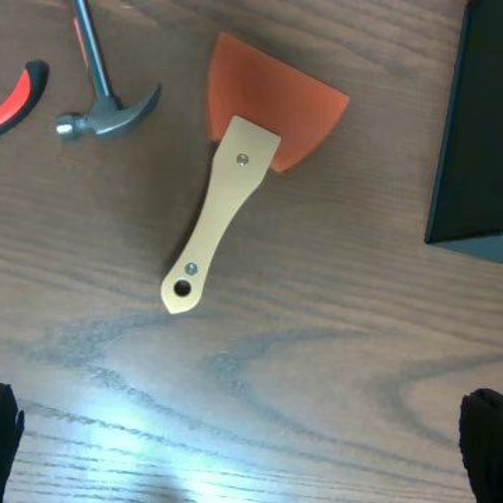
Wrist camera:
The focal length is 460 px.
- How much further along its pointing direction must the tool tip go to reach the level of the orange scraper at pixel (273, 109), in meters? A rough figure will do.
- The orange scraper at pixel (273, 109): 0.24 meters.
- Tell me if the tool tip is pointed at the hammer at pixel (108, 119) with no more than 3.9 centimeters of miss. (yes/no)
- no
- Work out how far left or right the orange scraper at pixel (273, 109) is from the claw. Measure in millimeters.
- Around 21 millimeters to the right.
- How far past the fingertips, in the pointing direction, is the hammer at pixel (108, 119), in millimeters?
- It's 215 millimeters.
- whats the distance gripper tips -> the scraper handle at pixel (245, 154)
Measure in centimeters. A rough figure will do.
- It measures 21 centimeters.
